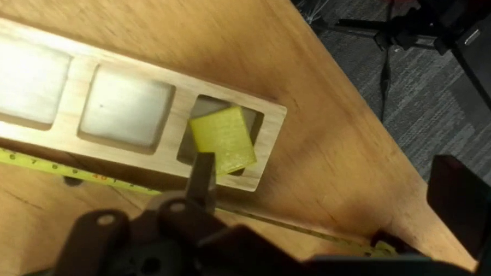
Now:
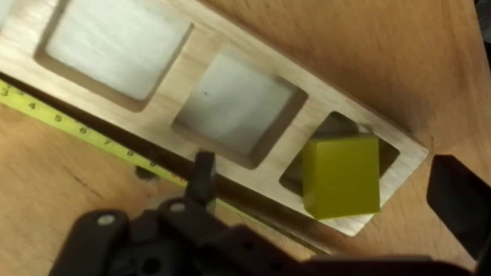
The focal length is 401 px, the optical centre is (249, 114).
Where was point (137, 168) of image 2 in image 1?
[64, 178]
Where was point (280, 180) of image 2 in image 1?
[177, 158]
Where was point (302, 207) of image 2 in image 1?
hidden
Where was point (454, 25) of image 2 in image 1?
[275, 12]
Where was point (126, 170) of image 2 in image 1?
[56, 182]
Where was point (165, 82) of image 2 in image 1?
[63, 103]
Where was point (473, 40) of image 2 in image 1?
[294, 18]
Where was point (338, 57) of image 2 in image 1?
[195, 55]
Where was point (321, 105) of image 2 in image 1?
[188, 92]
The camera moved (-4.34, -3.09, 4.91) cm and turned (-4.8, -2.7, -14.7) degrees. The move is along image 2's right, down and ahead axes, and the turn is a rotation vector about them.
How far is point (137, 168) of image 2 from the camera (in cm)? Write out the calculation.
Same point in image 1: (64, 178)
Lens distortion: small
With the camera's turn undone = (64, 178) rotated by (4.8, 2.7, 14.7) degrees = (81, 98)
Shift in y = 98 - 168 = -70 px
Pixels from centre = 98 - 114 = -16 px
Depth = (focal length × move down - pixels from centre × move ahead) / shift = (401 × (-3.09) - (-16) × 4.91) / (-70) = (-1239.09 - (-78.56)) / (-70) = -1160.53 / (-70) = 16.6 cm
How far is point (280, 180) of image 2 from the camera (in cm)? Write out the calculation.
Same point in image 1: (177, 158)
Lens distortion: small
With the camera's turn undone = (177, 158) rotated by (4.8, 2.7, 14.7) degrees = (192, 107)
Shift in x = 192 - 280 = -88 px
Pixels from centre = 192 - 249 = -57 px
Depth = (focal length × move right - pixels from centre × move ahead) / shift = (401 × (-4.34) - (-57) × 4.91) / (-88) = (-1740.34 - (-279.87)) / (-88) = -1460.47 / (-88) = 16.6 cm
